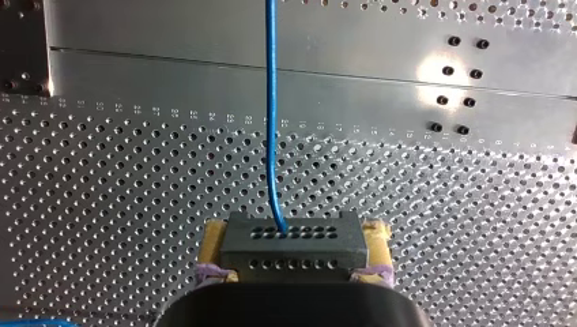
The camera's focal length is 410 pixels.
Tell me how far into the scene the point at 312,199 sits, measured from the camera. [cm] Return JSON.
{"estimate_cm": 48.8}
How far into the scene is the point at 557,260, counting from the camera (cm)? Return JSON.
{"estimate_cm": 51.6}
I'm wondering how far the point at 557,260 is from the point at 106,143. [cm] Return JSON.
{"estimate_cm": 56.1}
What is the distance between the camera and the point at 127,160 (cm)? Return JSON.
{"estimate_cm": 46.6}
